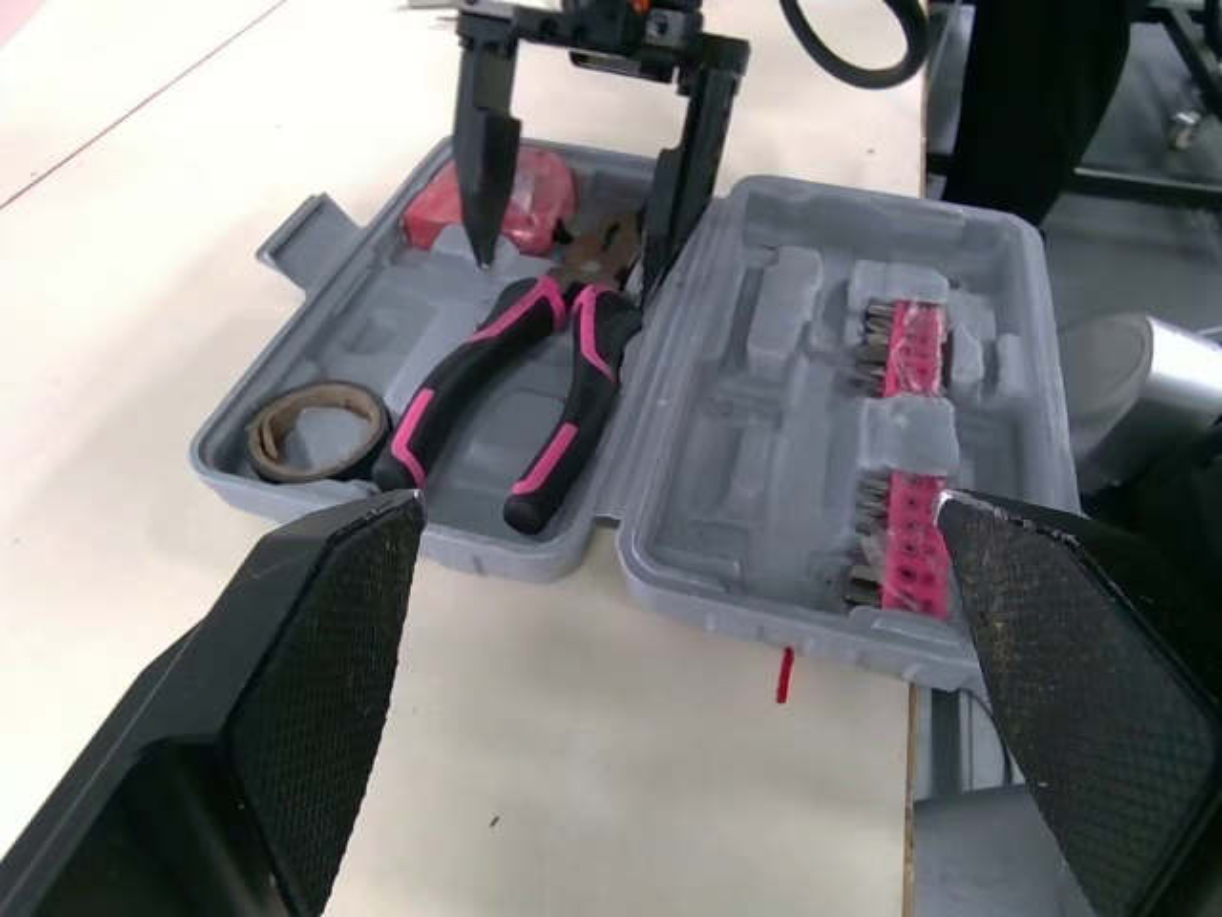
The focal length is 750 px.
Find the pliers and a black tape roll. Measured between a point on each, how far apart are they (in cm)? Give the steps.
Pliers: pixel (579, 291), depth: about 26.9 cm
Black tape roll: pixel (273, 421), depth: about 23.6 cm
Gap across the image: about 10.7 cm
Depth gap = 26.9 - 23.6 = 3.3 cm
Total distance = sqrt(gap across the image^2 + depth gap^2) = sqrt(10.7^2 + 3.3^2) = 11.2 cm
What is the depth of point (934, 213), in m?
0.296
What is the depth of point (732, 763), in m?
0.180
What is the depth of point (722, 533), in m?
0.212
